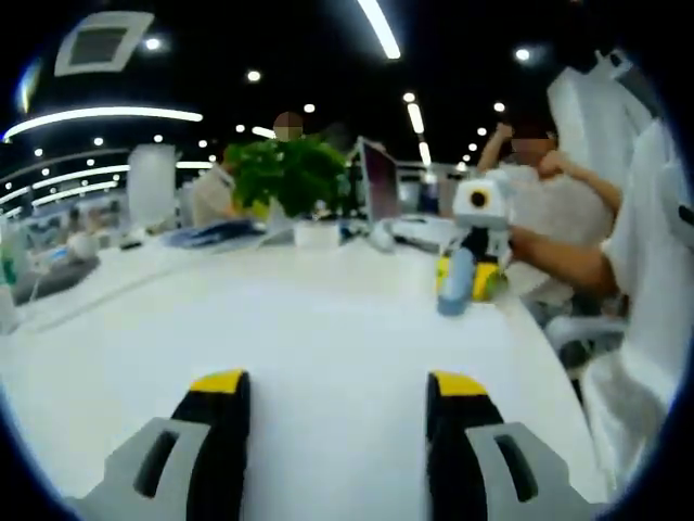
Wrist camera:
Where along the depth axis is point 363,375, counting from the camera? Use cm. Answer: It's about 12.8 centimetres away.
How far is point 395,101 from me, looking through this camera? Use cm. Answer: 327.2 centimetres, roughly.
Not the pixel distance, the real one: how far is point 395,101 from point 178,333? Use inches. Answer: Just about 175.6 inches.
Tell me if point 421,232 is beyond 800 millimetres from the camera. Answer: no
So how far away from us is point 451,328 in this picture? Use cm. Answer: The depth is 17.6 centimetres.
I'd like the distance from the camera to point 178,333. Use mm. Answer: 149 millimetres.
